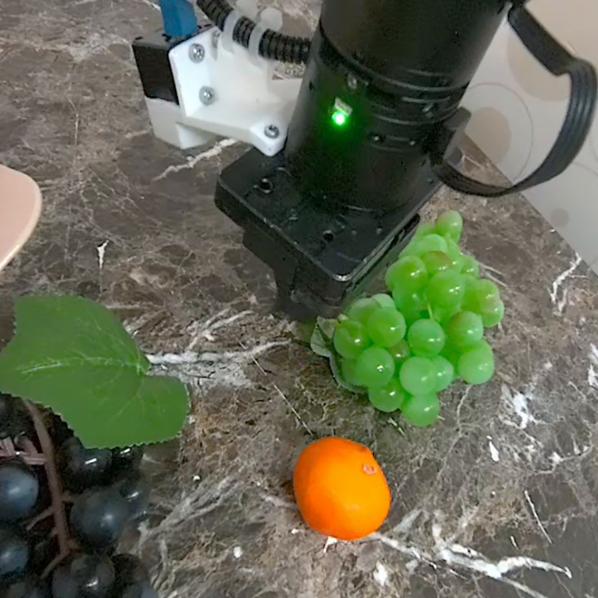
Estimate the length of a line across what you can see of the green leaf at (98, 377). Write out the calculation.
Physical size ≈ 6.9 cm
Edge pixels: (14, 332), (184, 423)
Apparent size = sqrt((184 - 14)^2 + (423 - 332)^2) = 193 px
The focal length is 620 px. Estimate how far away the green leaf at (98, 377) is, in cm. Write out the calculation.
Depth = focal length * physical size / apparent size = 620 * 6.9 / 193 = 22.2 cm
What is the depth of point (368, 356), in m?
0.320
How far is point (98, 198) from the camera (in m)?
0.339
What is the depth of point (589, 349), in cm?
46.1
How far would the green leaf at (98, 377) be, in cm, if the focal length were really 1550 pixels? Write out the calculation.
Depth = focal length * physical size / apparent size = 1550 * 6.9 / 193 = 55.4 cm
